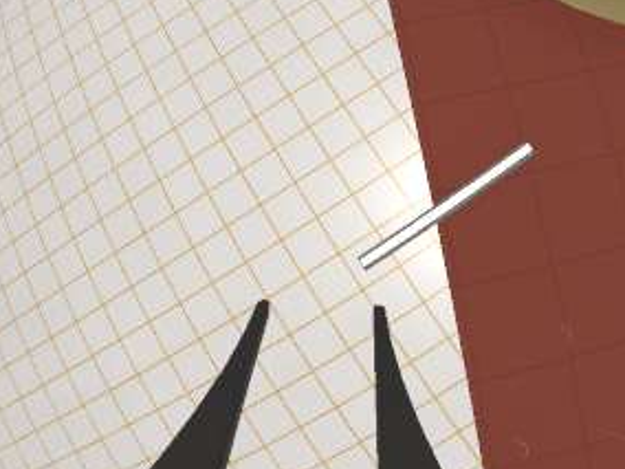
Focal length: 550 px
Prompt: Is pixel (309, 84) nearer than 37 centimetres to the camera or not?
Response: Yes

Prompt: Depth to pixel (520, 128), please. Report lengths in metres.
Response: 0.164 metres

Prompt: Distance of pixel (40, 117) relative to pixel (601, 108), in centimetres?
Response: 20.8 centimetres

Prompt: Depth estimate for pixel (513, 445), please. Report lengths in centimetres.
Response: 15.4 centimetres

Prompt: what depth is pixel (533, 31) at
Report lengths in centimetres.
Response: 16.6 centimetres

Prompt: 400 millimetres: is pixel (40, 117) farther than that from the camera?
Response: No

